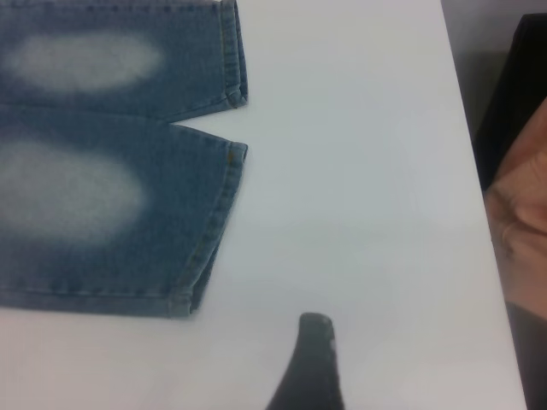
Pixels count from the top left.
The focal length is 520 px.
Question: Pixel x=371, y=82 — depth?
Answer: 57.7cm

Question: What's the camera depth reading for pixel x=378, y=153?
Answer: 52.2cm

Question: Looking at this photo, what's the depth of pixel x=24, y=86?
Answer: 58.0cm

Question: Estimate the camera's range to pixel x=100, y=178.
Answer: 50.7cm

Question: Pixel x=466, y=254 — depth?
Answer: 46.0cm

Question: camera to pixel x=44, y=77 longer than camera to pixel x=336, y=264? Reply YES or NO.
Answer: YES

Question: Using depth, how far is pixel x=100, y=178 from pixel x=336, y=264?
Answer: 24.1cm

